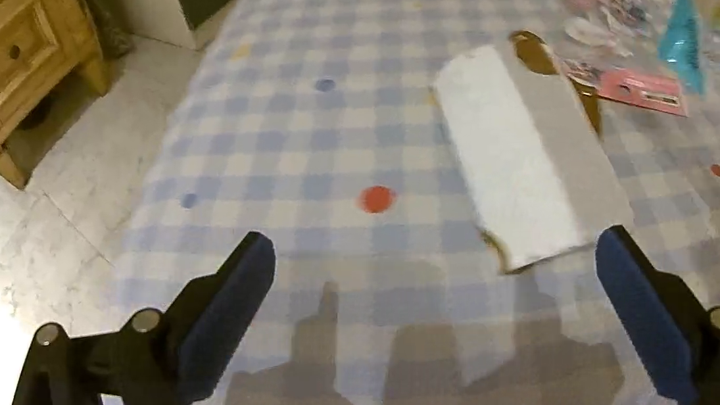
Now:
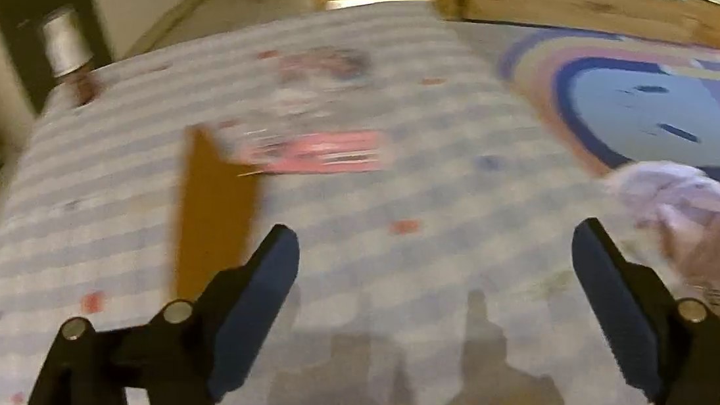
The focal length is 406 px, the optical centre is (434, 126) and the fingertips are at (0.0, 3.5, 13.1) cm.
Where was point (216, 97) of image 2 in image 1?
[498, 10]
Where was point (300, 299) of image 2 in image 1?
[654, 217]
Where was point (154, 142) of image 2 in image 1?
[433, 38]
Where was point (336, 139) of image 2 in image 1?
[643, 79]
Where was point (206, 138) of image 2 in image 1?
[539, 48]
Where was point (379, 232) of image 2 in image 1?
[701, 170]
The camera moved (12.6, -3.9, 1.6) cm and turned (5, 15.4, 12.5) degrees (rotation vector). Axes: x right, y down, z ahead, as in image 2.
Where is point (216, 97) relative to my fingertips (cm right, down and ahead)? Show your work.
Same point in image 1: (498, 10)
Lens distortion: too large to triangulate
Depth by eye ≈ 28.9 cm
Right of the camera ≈ -17.3 cm
Down from the camera ≈ -2.3 cm
Offset = (right, down, depth) - fingertips = (-17.3, -2.3, 28.9) - (0.0, 3.5, 13.1) = (-17.3, -5.8, 15.8) cm
Between the fingers? no
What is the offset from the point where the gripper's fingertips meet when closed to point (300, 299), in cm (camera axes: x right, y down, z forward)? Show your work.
Same point in image 1: (654, 217)
Lens distortion: too large to triangulate
Depth by eye ≈ 17.3 cm
Right of the camera ≈ -6.4 cm
Down from the camera ≈ 8.2 cm
Offset = (right, down, depth) - fingertips = (-6.4, 8.2, 17.3) - (0.0, 3.5, 13.1) = (-6.4, 4.7, 4.2) cm
Between the fingers? no
